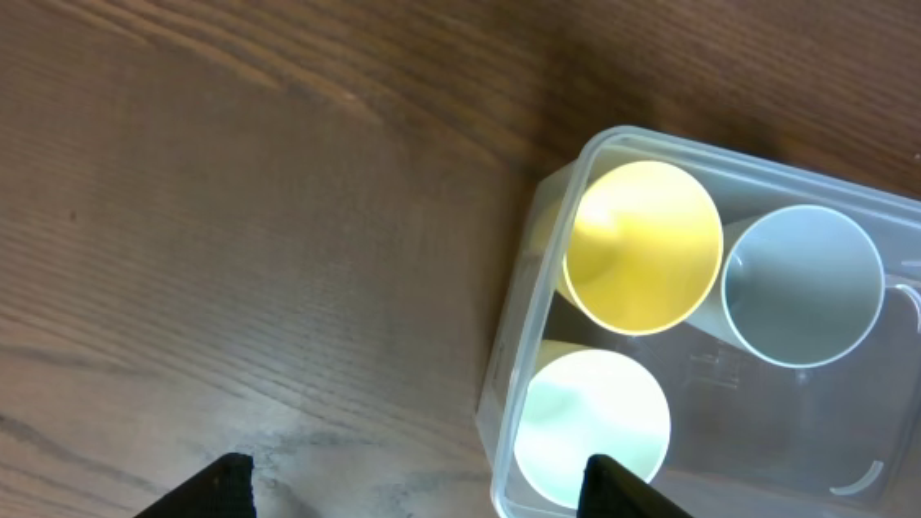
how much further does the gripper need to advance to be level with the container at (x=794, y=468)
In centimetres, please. About 20 cm, forward only.
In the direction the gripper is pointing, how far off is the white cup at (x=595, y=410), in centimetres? It's 13 cm.
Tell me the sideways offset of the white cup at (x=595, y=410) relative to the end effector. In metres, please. From here, 0.09 m right.
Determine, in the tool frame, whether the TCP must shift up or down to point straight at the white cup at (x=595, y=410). To aim directly at the white cup at (x=595, y=410), the end effector must shift, in its own frame, down.
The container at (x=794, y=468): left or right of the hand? From what I can see, right.
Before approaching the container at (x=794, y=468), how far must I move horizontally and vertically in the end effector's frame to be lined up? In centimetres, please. It's 26 cm right and 19 cm down in the gripper's frame.
